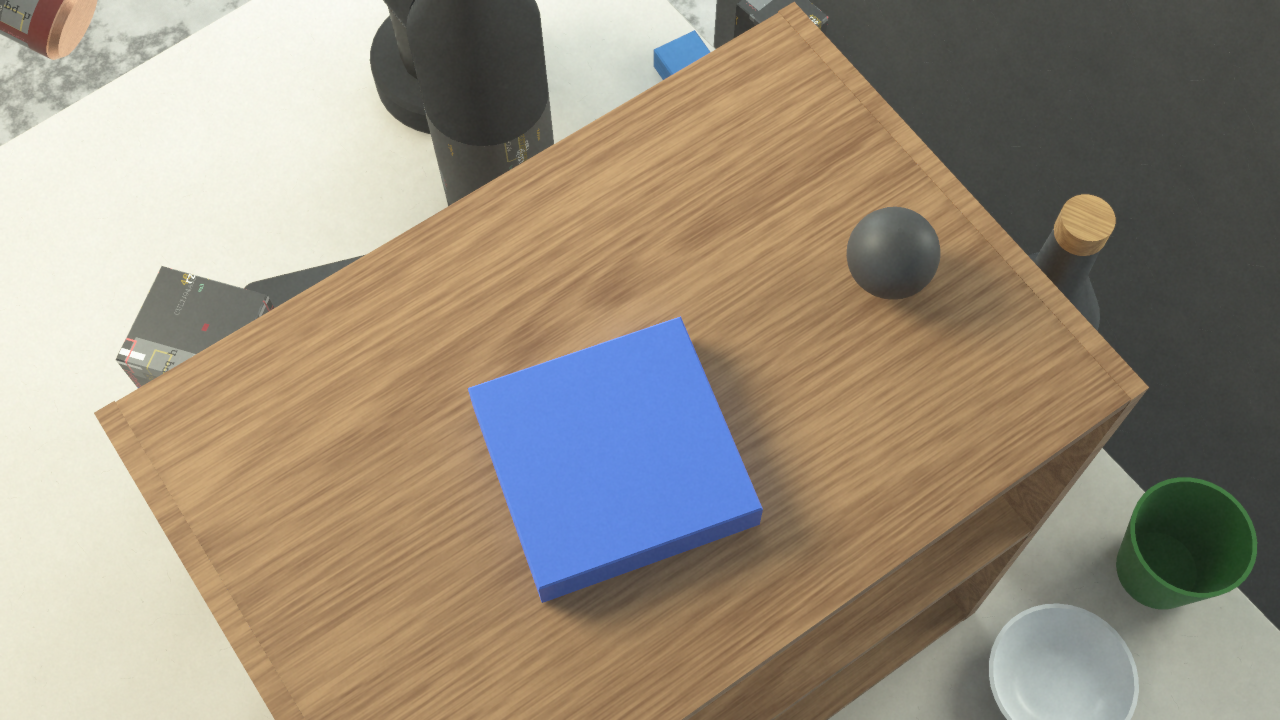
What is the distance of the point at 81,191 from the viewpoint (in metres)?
1.186

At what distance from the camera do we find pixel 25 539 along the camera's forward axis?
1066mm

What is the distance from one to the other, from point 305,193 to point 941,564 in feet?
1.997

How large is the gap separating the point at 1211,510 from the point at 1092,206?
0.975 ft

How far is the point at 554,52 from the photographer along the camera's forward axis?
1.239m

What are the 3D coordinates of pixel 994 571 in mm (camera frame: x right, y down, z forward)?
(224, 134, 936)

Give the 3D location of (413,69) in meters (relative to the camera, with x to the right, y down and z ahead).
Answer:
(-0.180, -0.230, 1.176)

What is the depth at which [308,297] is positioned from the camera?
0.700 metres

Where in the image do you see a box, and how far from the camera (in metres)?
(614, 458), 0.642 metres

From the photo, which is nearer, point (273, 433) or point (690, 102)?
point (273, 433)

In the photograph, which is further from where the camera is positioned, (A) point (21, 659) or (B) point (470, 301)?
(A) point (21, 659)

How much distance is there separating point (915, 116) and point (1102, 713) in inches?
29.78

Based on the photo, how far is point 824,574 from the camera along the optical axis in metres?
0.643

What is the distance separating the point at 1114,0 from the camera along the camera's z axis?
1.202m

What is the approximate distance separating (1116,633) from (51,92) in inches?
75.47

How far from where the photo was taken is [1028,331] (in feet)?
2.266

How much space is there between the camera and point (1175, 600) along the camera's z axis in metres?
0.992

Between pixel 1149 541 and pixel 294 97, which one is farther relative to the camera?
pixel 294 97

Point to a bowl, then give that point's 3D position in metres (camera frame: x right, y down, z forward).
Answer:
(1062,667), at (0.291, 0.211, 1.019)
